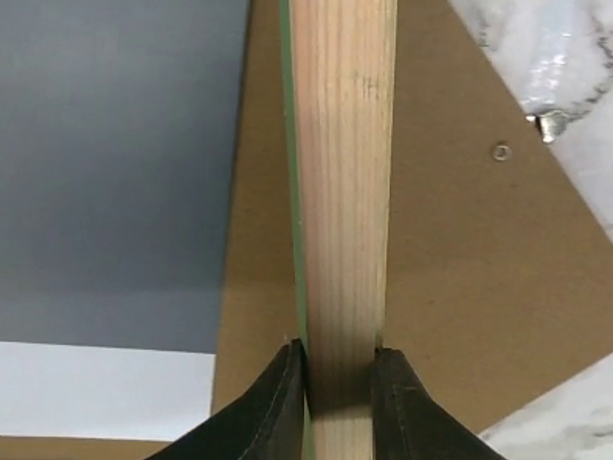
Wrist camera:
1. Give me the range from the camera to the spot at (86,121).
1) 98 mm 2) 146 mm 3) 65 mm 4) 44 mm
2
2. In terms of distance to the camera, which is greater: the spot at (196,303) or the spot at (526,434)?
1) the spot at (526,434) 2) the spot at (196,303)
1
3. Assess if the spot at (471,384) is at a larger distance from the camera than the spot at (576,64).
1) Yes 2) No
1
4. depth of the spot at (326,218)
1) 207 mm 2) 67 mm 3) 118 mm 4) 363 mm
3
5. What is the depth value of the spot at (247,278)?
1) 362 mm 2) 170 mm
2
